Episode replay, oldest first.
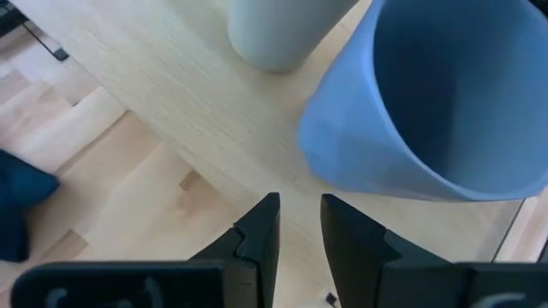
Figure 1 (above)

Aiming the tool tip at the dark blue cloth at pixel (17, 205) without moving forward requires 0.236 m to the left and 0.067 m down.
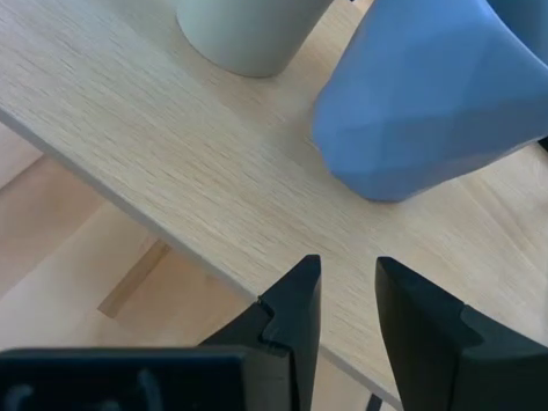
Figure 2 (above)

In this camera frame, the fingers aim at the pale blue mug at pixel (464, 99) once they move up.
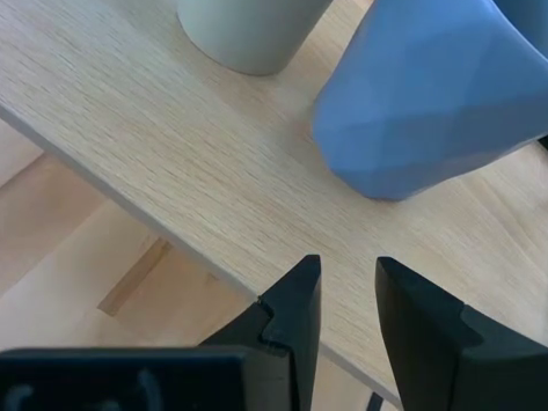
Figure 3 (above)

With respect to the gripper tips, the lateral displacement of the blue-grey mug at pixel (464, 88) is 0.034 m to the right.
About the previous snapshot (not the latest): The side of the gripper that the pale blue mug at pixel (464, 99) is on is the right.
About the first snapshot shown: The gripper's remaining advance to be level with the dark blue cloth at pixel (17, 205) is 0.113 m.
